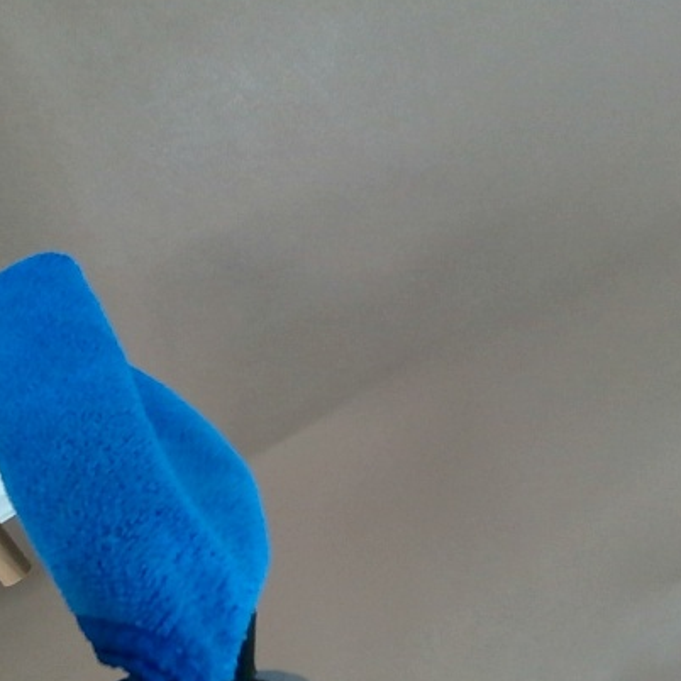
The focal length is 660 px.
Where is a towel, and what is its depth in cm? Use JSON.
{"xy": [134, 502], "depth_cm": 12.7}
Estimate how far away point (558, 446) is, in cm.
51.8
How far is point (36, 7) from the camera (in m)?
0.360
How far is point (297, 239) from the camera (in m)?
0.427
